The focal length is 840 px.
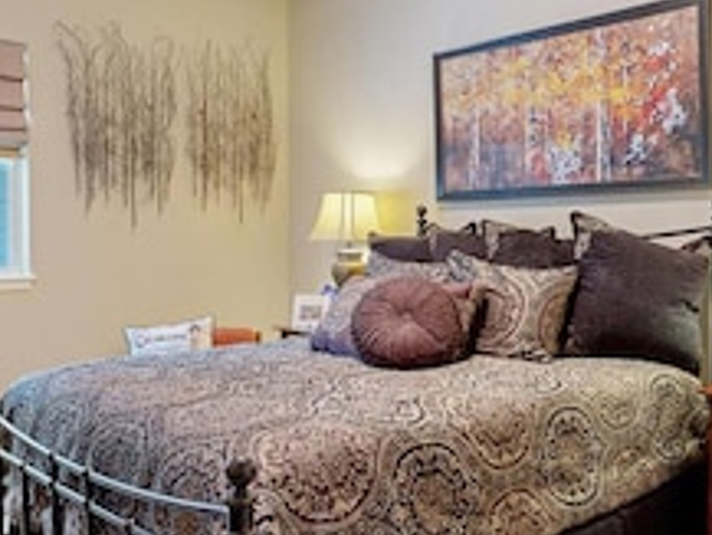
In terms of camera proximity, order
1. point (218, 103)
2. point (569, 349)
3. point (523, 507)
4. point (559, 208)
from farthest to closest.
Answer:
point (218, 103) → point (559, 208) → point (569, 349) → point (523, 507)

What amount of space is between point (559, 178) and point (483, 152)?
44cm

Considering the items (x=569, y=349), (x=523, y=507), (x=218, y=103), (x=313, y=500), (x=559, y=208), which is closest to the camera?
(x=313, y=500)

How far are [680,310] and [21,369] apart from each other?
300 centimetres

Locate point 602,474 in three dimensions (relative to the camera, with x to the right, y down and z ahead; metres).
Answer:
(0.74, 0.61, 2.45)

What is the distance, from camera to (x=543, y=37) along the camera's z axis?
12.0 feet

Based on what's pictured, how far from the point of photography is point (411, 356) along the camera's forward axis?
2.67 meters

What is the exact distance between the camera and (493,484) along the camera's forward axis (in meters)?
2.14

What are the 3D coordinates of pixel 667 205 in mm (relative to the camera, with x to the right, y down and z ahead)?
(1247, -247, 3258)

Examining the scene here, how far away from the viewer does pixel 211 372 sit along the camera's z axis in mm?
2563

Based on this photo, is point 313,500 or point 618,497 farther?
point 618,497

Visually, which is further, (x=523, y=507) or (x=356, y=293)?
(x=356, y=293)

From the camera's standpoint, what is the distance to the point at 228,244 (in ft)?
15.9

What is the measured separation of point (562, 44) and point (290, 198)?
206 cm

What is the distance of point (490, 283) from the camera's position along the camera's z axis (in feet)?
9.99

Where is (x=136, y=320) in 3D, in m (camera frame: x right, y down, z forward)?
(-1.12, 0.27, 4.49)

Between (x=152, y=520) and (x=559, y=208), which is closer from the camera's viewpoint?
(x=152, y=520)

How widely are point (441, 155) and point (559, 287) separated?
52.2 inches

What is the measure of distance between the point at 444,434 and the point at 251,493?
569 mm

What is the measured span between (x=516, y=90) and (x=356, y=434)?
232 centimetres

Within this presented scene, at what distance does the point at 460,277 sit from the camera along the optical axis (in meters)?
3.17

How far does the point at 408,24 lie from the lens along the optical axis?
4.31 m

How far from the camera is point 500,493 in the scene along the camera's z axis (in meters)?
2.15
